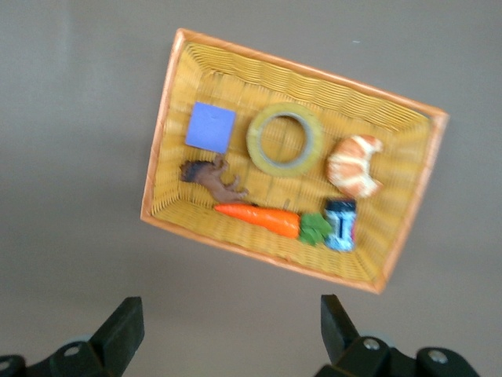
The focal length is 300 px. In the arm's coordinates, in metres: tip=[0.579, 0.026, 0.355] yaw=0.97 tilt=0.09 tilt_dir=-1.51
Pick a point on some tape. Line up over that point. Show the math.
Tape: at (293, 168)
Where the gripper would land: (259, 190)
Offset right in the image ≈ 0.054 m
Offset up in the image ≈ 0.040 m
Image right, in the arm's axes = (cos(yaw), sin(yaw)) = (cos(0.97), sin(0.97)) = (0.565, 0.825)
Image up, in the arm's axes = (-sin(yaw), cos(yaw)) = (-0.825, 0.565)
Move = offset right * image right + offset up * image up = 0.054 * (0.565, 0.825) + 0.040 * (-0.825, 0.565) = (-0.002, 0.067) m
Target = tip + move = (0.579, 0.026) + (-0.002, 0.067) = (0.577, 0.093) m
Length of the move = sqrt((-0.002)^2 + 0.067^2) = 0.067 m
Lined up already (within 0.02 m)? 0.067 >= 0.02, so no
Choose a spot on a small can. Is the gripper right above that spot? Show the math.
Small can: at (340, 210)
Where the gripper would land: (259, 190)
Offset right in the image ≈ 0.128 m
Offset up in the image ≈ -0.025 m
Image right, in the arm's axes = (cos(yaw), sin(yaw)) = (cos(0.97), sin(0.97)) = (0.565, 0.825)
Image up, in the arm's axes = (-sin(yaw), cos(yaw)) = (-0.825, 0.565)
Move = offset right * image right + offset up * image up = 0.128 * (0.565, 0.825) + (-0.025) * (-0.825, 0.565) = (0.093, 0.091) m
Target = tip + move = (0.579, 0.026) + (0.093, 0.091) = (0.672, 0.117) m
Length of the move = sqrt(0.093^2 + 0.091^2) = 0.130 m
Lined up (within 0.02 m)? 0.130 >= 0.02, so no
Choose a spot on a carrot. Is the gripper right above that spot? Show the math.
Carrot: at (281, 221)
Where the gripper would land: (259, 190)
Offset right in the image ≈ 0.035 m
Offset up in the image ≈ -0.046 m
Image right, in the arm's axes = (cos(yaw), sin(yaw)) = (cos(0.97), sin(0.97)) = (0.565, 0.825)
Image up, in the arm's axes = (-sin(yaw), cos(yaw)) = (-0.825, 0.565)
Move = offset right * image right + offset up * image up = 0.035 * (0.565, 0.825) + (-0.046) * (-0.825, 0.565) = (0.058, 0.003) m
Target = tip + move = (0.579, 0.026) + (0.058, 0.003) = (0.637, 0.029) m
Length of the move = sqrt(0.058^2 + 0.003^2) = 0.058 m
Lined up (within 0.02 m)? 0.058 >= 0.02, so no
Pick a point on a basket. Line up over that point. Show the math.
Basket: at (213, 71)
Where the gripper would land: (259, 190)
Offset right in the image ≈ -0.068 m
Offset up in the image ≈ 0.187 m
Image right, in the arm's axes = (cos(yaw), sin(yaw)) = (cos(0.97), sin(0.97)) = (0.565, 0.825)
Image up, in the arm's axes = (-sin(yaw), cos(yaw)) = (-0.825, 0.565)
Move = offset right * image right + offset up * image up = -0.068 * (0.565, 0.825) + 0.187 * (-0.825, 0.565) = (-0.193, 0.050) m
Target = tip + move = (0.579, 0.026) + (-0.193, 0.050) = (0.386, 0.076) m
Length of the move = sqrt((-0.193)^2 + 0.050^2) = 0.199 m
Lined up already (within 0.02 m)? 0.199 >= 0.02, so no
